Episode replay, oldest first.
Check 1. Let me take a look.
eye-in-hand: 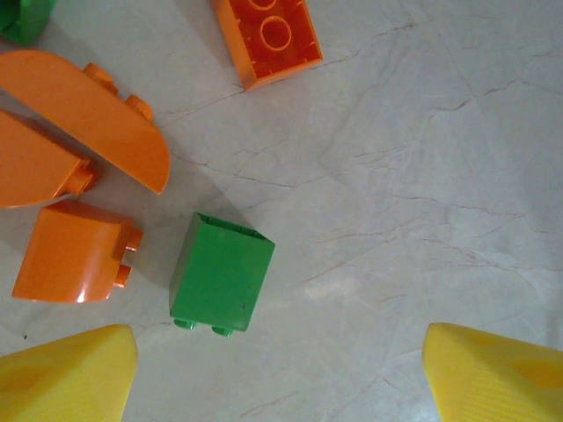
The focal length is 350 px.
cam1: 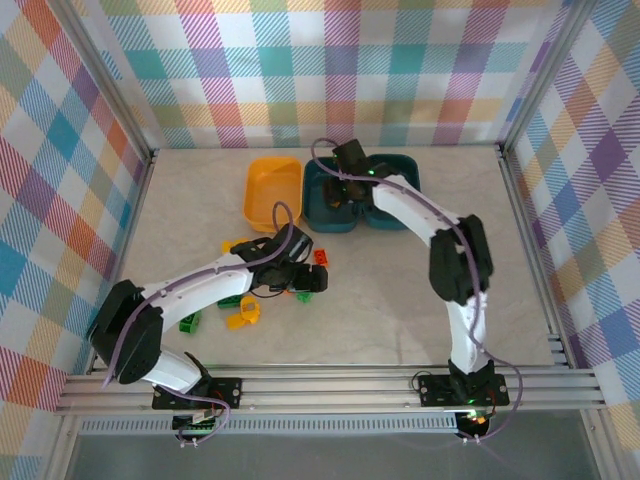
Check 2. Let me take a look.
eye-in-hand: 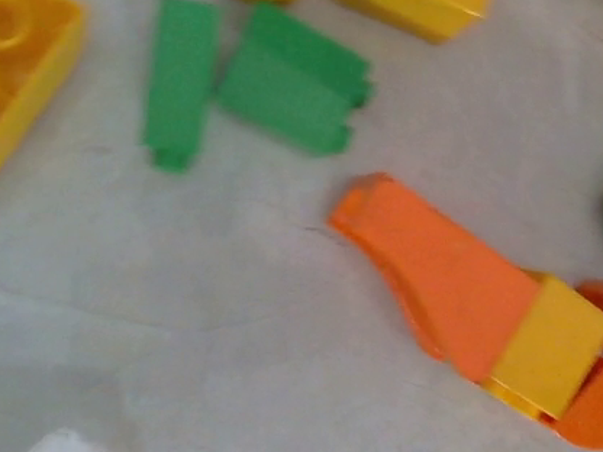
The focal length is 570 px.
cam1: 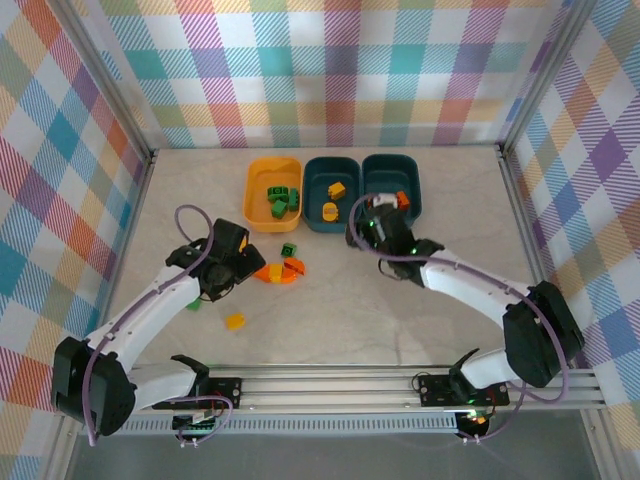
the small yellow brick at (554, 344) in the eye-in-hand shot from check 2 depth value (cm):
17.4
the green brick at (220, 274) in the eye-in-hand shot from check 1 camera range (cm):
13.3
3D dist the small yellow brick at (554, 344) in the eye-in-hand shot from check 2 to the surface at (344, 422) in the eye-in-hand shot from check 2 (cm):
7.6
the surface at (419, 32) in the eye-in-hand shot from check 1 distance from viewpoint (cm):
18.2
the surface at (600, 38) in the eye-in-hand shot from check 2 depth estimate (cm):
20.9
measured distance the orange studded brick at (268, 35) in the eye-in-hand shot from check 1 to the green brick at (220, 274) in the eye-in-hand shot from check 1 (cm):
10.1
